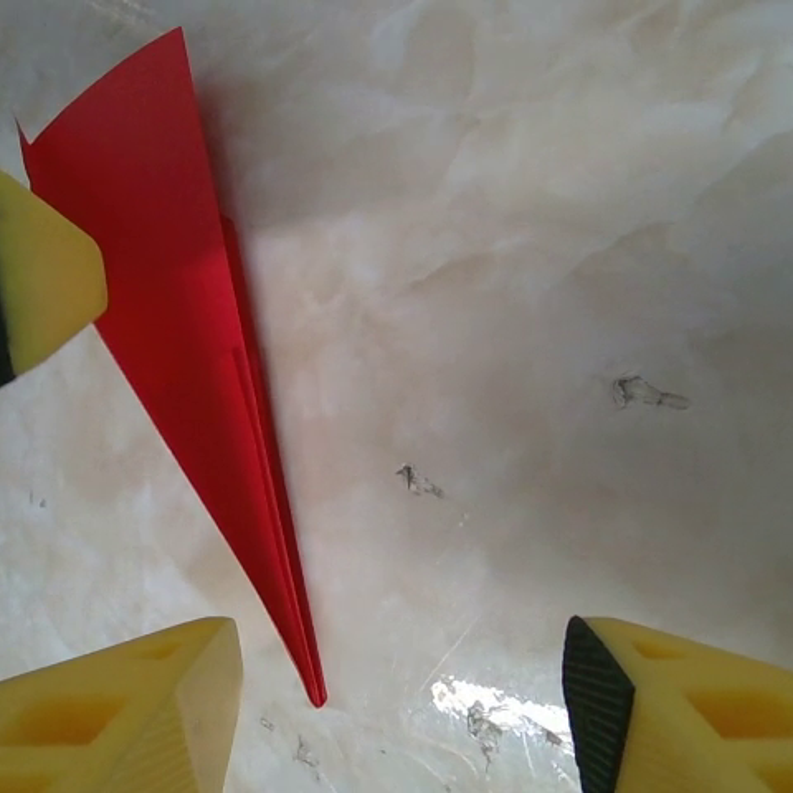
Distance of the bright red creased paper plane from the lens? A rough figure will do. Say it as you would aloud.
twenty centimetres
Which vertical way does the arm shift, in its camera's picture, to aim straight at the bright red creased paper plane?
up
Looking at the image, how far left or right of the fingertips is the bright red creased paper plane? A rough figure will do. Say it as you would aloud.
left nine centimetres
